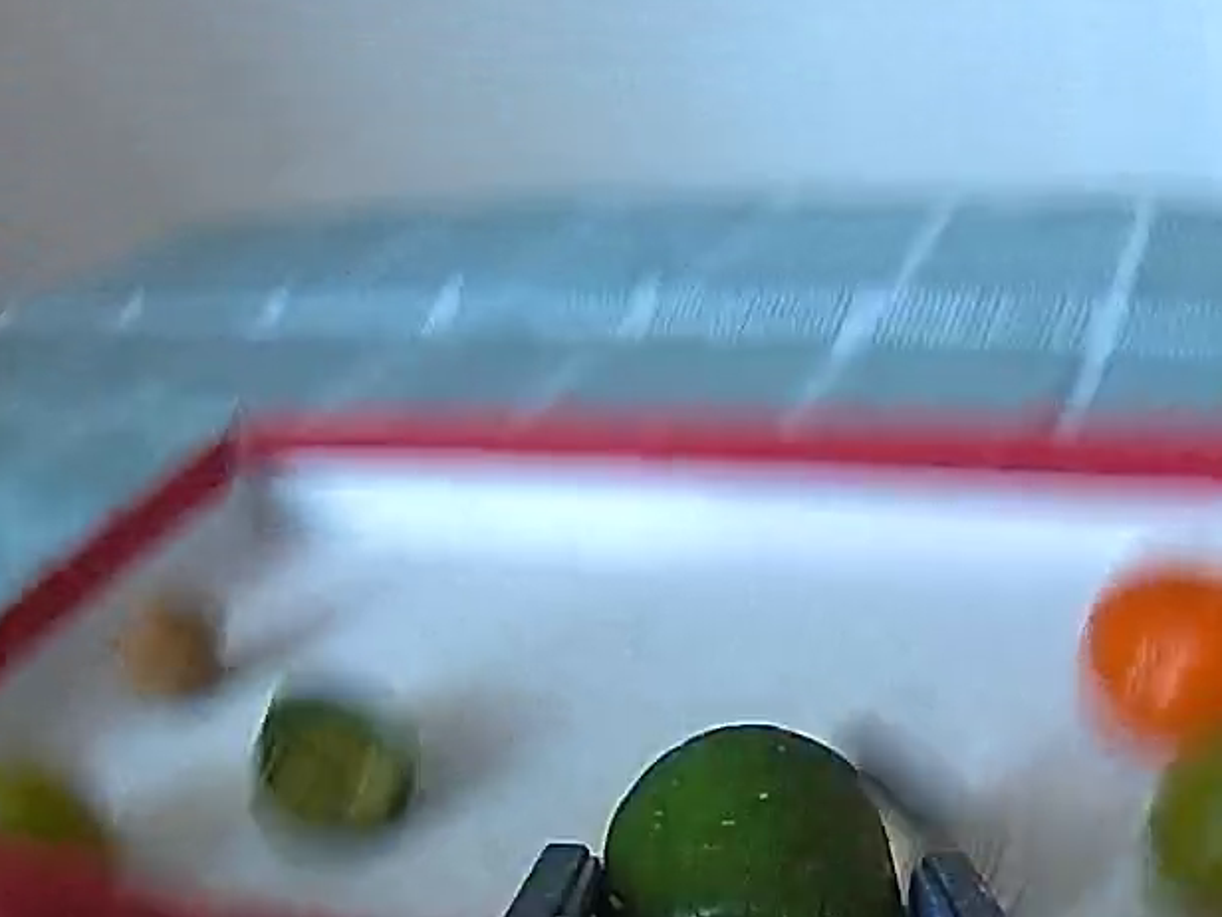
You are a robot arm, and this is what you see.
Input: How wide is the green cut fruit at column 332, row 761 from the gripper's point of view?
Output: Probably around 3 cm.
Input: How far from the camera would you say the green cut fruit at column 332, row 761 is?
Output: I'd say 28 cm.
